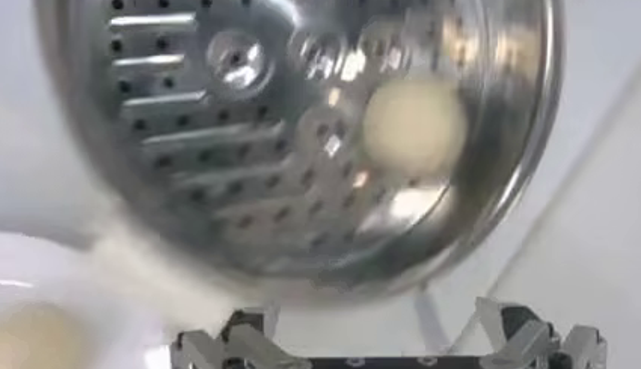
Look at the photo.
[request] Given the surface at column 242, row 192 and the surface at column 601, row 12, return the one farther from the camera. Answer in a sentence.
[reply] The surface at column 601, row 12 sits farther back.
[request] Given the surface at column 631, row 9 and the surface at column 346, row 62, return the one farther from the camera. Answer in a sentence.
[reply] The surface at column 631, row 9 sits farther back.
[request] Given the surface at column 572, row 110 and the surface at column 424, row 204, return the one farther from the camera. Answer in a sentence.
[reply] The surface at column 572, row 110 sits farther back.
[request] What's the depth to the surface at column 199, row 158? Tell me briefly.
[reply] About 31.7cm.
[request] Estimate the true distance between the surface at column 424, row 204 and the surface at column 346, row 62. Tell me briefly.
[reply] Estimated: 11.2cm.
